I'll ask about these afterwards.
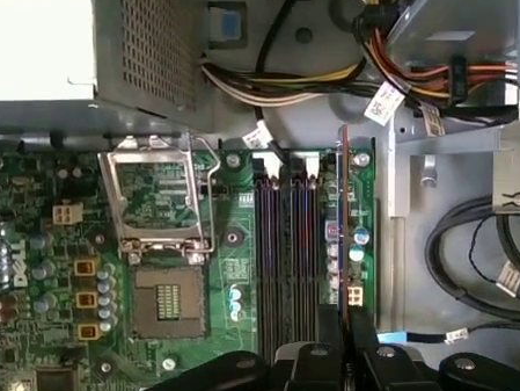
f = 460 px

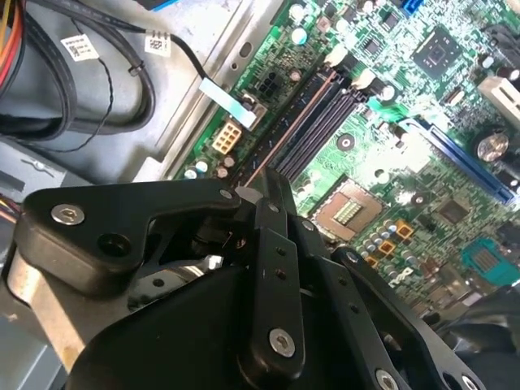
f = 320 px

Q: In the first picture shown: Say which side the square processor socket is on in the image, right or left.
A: left
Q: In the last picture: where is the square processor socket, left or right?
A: right
